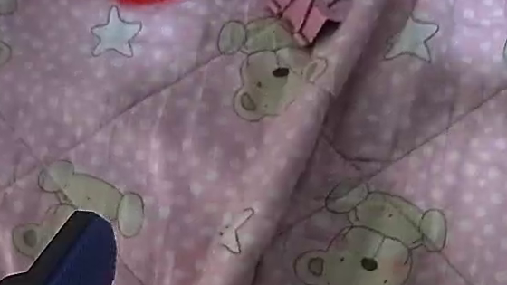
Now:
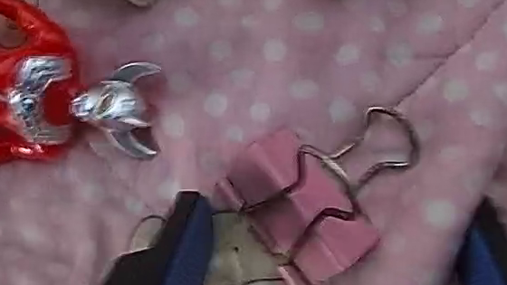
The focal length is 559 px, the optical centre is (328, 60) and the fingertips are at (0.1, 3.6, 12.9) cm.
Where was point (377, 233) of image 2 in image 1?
[340, 20]
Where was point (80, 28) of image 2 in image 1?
out of view
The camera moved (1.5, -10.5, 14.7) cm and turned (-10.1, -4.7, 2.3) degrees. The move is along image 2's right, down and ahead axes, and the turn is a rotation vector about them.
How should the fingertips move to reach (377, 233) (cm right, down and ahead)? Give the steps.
Match in image 1: (340, 20)
Lens distortion: small
With the camera's turn undone = (340, 20) rotated by (10.1, 4.7, -2.3) degrees = (383, -83)
Shift in y = -83 - 233 = -316 px
Pixels from centre = -83 - 60 = -143 px
Depth = (focal length * move down - pixels from centre * move ahead) / shift = (559 * (-10.5) - (-143) * 14.7) / (-316) = (-5869.5 - (-2102.1)) / (-316) = -3767.4 / (-316) = 11.9 cm
Right of the camera = (x - centre x) * depth / focal length = (377 - 328) * 11.9 / 559 = 1.0 cm
Down from the camera = (y - centre y) * depth / focal length = (233 - 60) * 11.9 / 559 = 3.7 cm
Offset = (right, down, depth) - fingertips = (1.0, 3.7, 11.9) - (0.1, 3.6, 12.9) = (0.9, 0.1, -1.0) cm
Between the fingers? yes
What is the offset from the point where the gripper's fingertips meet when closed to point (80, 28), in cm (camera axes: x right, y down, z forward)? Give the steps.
Match in image 1: out of view, so can't triangulate
Estimated depth ~ 13.4 cm
Right of the camera ~ -6.4 cm
Down from the camera ~ -0.8 cm
Offset = (right, down, depth) - fingertips = (-6.4, -0.8, 13.4) - (0.1, 3.6, 12.9) = (-6.5, -4.4, 0.5) cm
Between the fingers? no
